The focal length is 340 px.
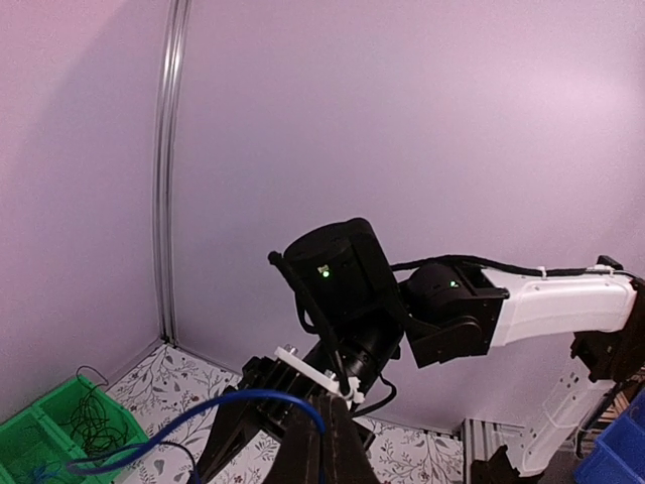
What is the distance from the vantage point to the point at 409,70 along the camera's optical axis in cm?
48.8

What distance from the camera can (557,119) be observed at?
43.9cm

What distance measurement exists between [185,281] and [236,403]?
0.59 meters

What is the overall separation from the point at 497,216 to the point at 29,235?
2.420 ft

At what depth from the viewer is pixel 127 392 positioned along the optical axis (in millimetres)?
569

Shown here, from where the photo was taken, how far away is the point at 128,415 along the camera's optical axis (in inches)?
17.62

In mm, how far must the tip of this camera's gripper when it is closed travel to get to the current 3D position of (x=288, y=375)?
58

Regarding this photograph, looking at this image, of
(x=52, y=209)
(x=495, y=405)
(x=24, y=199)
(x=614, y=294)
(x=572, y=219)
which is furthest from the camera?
(x=495, y=405)

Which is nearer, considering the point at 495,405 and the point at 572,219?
the point at 572,219

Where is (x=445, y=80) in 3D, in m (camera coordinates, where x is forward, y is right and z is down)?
(0.477, 0.199, -0.247)

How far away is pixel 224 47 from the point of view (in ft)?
1.82

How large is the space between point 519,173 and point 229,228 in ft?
1.75

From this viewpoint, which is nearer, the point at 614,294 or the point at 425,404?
the point at 614,294

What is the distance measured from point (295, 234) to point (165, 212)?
294mm

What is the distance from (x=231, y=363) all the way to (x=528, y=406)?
2.272 ft

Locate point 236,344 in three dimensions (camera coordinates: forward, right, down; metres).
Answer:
(0.743, -0.189, 0.244)

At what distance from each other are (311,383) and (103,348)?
64.0 cm

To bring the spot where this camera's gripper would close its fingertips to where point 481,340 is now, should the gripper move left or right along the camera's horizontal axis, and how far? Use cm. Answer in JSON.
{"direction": "right", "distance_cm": 12.8}

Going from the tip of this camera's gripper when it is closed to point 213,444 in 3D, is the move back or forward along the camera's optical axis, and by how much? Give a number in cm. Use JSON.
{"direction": "forward", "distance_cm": 9.2}

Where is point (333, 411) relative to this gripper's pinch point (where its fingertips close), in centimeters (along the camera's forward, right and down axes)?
(-1.1, 0.3, -0.6)

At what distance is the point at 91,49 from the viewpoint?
0.40 meters

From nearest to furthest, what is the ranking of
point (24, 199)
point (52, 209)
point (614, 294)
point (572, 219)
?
point (614, 294) < point (24, 199) < point (52, 209) < point (572, 219)

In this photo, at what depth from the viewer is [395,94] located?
50.5cm

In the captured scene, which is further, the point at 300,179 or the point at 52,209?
the point at 300,179

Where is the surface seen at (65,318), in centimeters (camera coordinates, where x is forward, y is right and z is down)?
(48.0, -44.8, 14.2)

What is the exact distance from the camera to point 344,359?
0.792ft

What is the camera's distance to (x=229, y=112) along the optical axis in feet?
1.94
